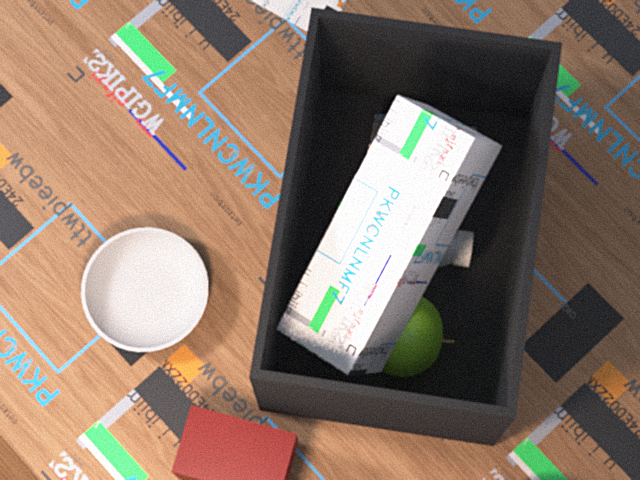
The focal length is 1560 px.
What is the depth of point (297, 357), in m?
1.336
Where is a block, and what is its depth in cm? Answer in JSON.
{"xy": [232, 449], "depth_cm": 126.0}
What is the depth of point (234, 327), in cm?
134.6
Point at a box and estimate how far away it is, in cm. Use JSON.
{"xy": [388, 237], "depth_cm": 119.9}
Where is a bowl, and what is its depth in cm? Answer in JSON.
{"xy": [144, 289], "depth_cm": 135.1}
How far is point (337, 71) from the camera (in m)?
1.347
